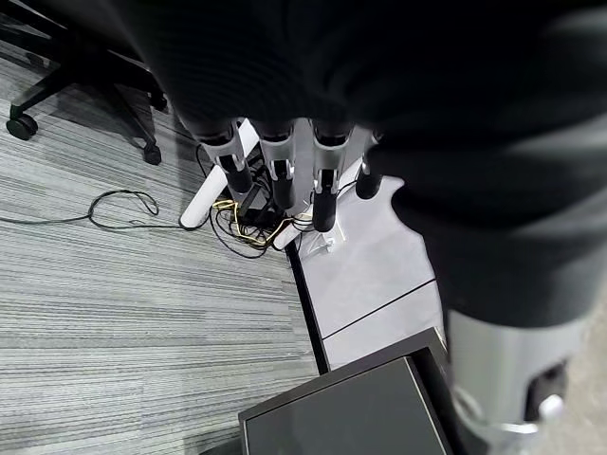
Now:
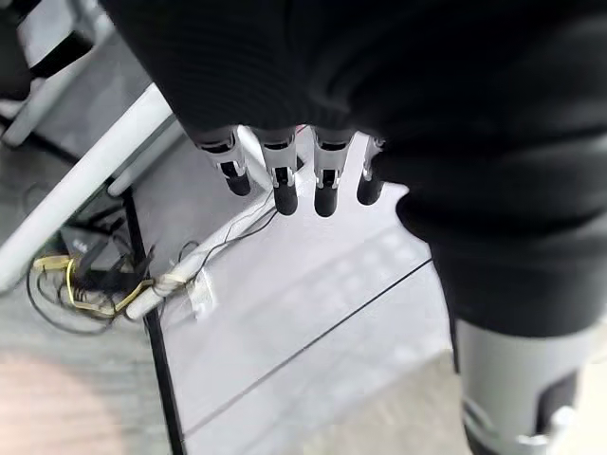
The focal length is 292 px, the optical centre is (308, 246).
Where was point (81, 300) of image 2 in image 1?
[244, 233]
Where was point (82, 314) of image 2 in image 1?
[245, 243]
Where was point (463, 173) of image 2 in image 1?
on the gripper
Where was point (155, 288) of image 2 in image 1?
[294, 224]
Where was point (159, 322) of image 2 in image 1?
[298, 253]
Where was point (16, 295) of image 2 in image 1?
[205, 227]
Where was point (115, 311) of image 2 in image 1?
[266, 242]
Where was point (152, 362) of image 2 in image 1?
[294, 283]
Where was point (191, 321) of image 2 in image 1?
[324, 252]
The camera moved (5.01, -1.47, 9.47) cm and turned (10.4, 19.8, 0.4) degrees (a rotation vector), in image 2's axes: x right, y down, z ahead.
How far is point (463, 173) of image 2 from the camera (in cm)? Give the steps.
Match in image 1: it moves with the camera, so can't triangulate
Depth: about 5.6 cm
